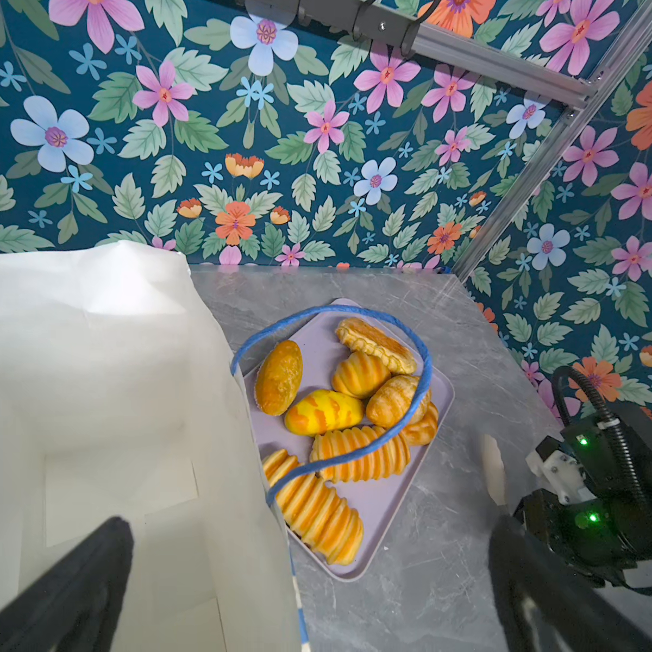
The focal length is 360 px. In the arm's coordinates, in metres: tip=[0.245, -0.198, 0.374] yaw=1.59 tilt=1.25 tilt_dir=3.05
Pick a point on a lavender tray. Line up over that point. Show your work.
Lavender tray: pixel (381, 503)
Where the gripper would land: below the picture
Error right in the picture ≈ 0.214 m
Error up in the picture ≈ 0.154 m
Picture right, in the arm's axes = (cos(yaw), sin(yaw)) = (cos(1.59), sin(1.59)) = (-0.019, 1.000)
Picture up, in the arm's axes = (-sin(yaw), cos(yaw)) = (-1.000, -0.019)
Move = error right × picture right + error up × picture up = 0.214 × (-0.019, 1.000) + 0.154 × (-1.000, -0.019) = (-0.158, 0.211) m
New position = tip + move = (0.245, -0.198) + (-0.158, 0.211) = (0.087, 0.013) m
Length of the move = √((-0.158)² + 0.211²) = 0.264 m
Lined up before the move (within 0.02 m)? 0.264 ≥ 0.02, so no
